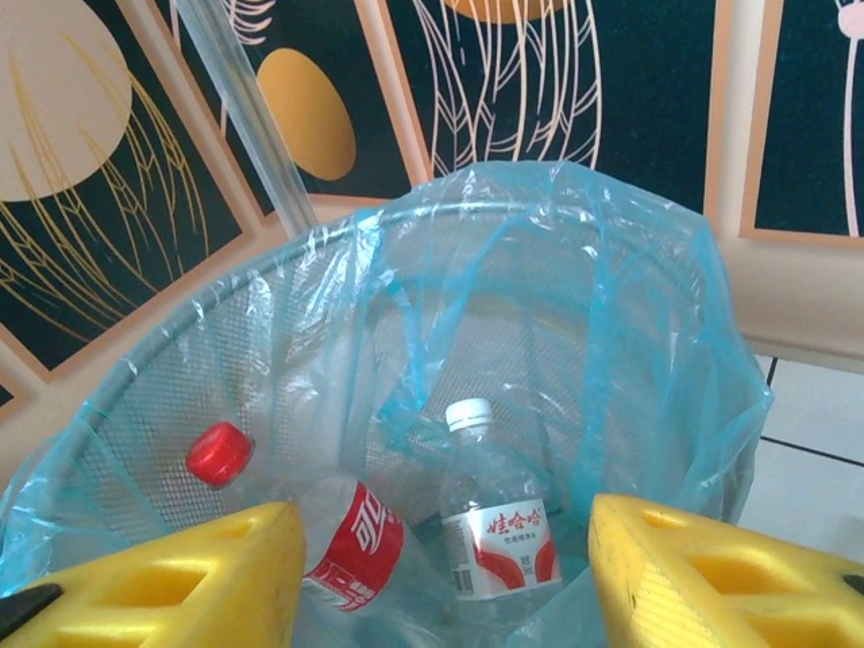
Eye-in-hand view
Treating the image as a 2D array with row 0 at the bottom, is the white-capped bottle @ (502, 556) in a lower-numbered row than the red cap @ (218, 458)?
Yes.
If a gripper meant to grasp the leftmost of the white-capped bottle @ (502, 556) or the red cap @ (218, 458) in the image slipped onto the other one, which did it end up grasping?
The white-capped bottle.
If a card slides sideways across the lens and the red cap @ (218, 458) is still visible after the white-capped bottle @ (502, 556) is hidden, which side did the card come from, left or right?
Right.
